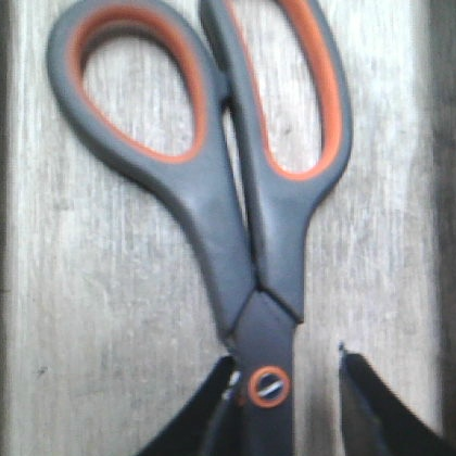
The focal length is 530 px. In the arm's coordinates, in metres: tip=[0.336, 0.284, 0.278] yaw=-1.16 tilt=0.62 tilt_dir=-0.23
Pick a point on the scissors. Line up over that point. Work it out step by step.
Scissors: pixel (256, 273)
Where the gripper would land: (270, 384)
Gap right in the picture ≈ -0.002 m
Gap up in the picture ≈ 0.029 m
Picture right, in the arm's axes = (cos(yaw), sin(yaw)) = (cos(-1.16), sin(-1.16)) = (0.399, -0.917)
Picture up, in the arm's axes = (-sin(yaw), cos(yaw)) = (0.917, 0.399)
Move = gap right × picture right + gap up × picture up = -0.002 × (0.399, -0.917) + 0.029 × (0.917, 0.399) = (0.026, 0.013) m
Goal = tip + move = (0.336, 0.284) + (0.026, 0.013) = (0.362, 0.297) m
Distance to move = √(0.026² + 0.013²) = 0.029 m
Lined up before moving (within 0.02 m)? 0.029 ≥ 0.02, so no
